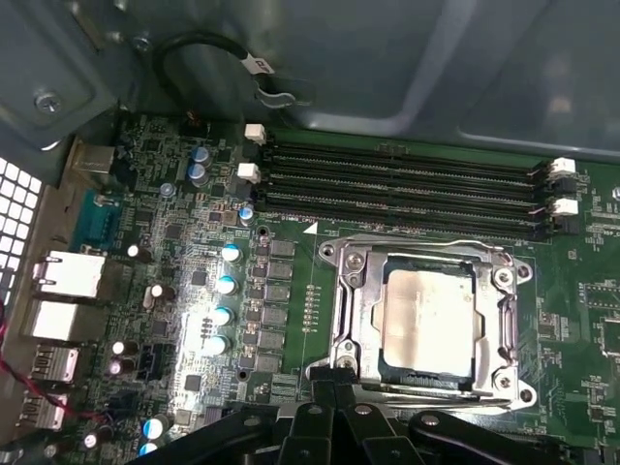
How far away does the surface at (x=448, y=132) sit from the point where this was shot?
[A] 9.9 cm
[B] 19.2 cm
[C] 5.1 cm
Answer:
[B] 19.2 cm
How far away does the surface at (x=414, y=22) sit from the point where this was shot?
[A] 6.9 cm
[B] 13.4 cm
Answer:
[B] 13.4 cm
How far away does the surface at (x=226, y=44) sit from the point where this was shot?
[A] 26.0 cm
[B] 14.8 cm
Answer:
[B] 14.8 cm
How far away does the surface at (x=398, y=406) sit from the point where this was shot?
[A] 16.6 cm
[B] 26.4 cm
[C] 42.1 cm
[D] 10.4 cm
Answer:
[A] 16.6 cm
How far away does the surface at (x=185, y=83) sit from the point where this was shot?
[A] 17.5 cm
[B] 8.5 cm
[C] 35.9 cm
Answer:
[A] 17.5 cm
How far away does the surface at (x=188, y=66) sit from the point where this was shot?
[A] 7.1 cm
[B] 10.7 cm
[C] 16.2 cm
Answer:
[C] 16.2 cm
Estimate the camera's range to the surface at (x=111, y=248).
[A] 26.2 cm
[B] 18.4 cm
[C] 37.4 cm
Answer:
[B] 18.4 cm
